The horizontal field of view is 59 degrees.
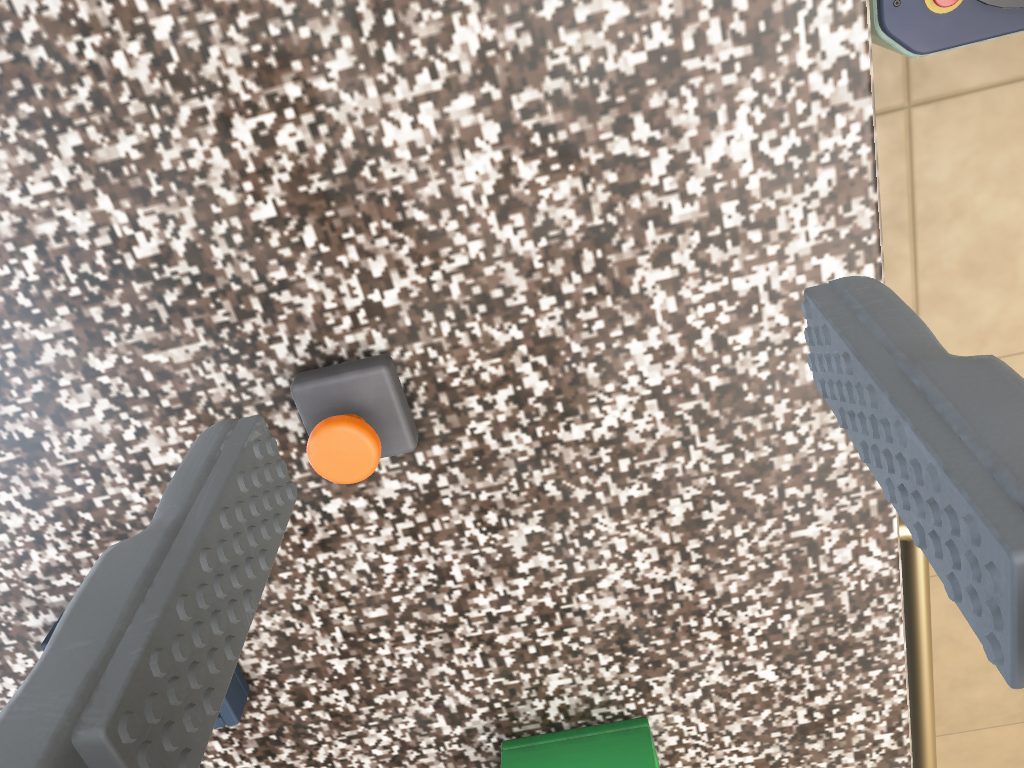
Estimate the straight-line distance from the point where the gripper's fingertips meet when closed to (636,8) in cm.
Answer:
30.8

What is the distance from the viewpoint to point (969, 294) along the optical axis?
1.441m

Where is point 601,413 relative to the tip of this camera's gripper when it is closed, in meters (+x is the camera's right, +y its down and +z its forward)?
(0.045, 0.014, 0.351)

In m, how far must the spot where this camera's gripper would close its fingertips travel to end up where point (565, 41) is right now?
0.304

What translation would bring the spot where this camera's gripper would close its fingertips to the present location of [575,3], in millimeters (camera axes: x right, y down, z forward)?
(24, -167, 255)

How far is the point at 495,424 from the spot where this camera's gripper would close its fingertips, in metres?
0.356

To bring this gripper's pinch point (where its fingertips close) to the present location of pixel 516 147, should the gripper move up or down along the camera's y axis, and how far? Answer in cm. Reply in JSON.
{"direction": "up", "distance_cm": 11.2}

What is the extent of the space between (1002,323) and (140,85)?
1434 mm

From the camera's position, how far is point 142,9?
0.391 metres

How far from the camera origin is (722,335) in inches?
18.27

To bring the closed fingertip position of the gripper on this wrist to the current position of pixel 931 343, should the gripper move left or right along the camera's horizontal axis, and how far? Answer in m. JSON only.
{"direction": "right", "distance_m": 0.046}

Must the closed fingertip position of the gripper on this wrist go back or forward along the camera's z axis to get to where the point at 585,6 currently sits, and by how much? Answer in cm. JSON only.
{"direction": "forward", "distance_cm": 25.5}

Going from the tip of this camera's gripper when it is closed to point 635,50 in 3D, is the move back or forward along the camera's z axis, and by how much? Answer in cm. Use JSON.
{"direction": "forward", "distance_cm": 26.4}

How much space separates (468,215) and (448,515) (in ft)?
0.588

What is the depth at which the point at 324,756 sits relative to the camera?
0.615 m

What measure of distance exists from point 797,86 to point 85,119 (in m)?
0.325

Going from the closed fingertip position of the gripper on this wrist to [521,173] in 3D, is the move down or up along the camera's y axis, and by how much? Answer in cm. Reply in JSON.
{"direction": "up", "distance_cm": 10.1}

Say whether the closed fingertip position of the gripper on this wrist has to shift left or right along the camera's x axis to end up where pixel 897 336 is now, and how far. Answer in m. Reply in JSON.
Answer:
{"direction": "right", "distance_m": 0.042}

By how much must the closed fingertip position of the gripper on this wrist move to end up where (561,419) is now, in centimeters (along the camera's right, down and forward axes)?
(2.3, 1.7, 35.3)

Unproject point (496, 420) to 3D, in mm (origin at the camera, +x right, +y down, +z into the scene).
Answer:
(-8, 20, 489)
